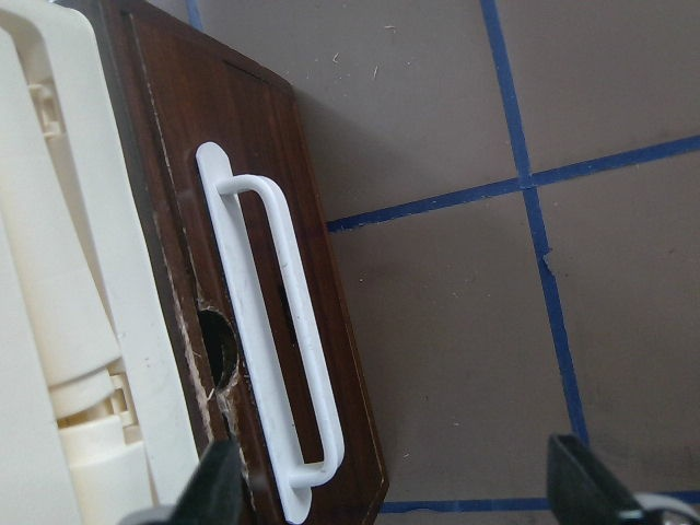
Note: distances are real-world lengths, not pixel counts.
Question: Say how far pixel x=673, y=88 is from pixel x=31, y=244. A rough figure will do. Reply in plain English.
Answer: It's about 38 centimetres.

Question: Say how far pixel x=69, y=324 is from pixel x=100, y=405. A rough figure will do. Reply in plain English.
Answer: It's about 3 centimetres.

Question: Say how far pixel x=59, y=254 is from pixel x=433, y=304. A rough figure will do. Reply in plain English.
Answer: It's about 28 centimetres.

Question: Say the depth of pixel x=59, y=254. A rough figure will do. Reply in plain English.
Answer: The depth is 18 centimetres.

